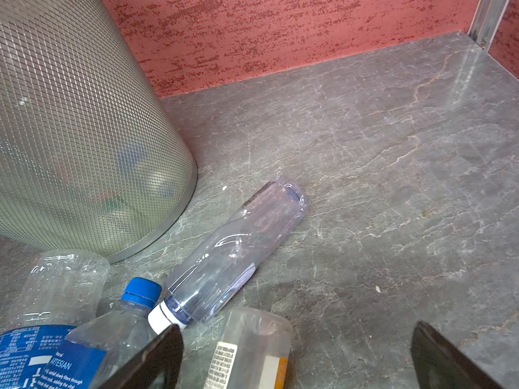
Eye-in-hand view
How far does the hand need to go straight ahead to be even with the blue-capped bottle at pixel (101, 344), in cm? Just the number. 5.8
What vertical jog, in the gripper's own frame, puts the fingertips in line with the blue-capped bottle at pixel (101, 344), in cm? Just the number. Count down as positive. 8.8
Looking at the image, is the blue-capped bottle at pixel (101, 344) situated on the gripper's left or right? left
